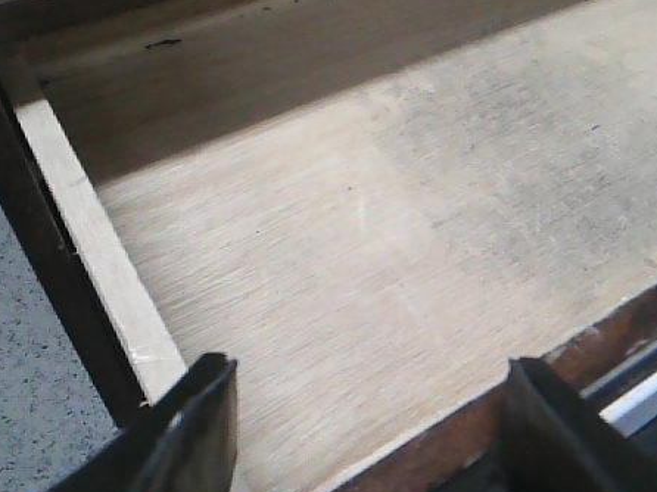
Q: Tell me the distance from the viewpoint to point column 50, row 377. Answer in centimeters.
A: 35.6
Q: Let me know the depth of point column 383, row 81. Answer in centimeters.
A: 29.9
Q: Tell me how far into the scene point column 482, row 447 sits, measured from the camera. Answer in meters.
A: 0.131
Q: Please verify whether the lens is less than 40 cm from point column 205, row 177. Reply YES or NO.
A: YES
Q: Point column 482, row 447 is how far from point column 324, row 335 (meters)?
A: 0.100
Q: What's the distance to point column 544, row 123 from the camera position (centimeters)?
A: 28.2
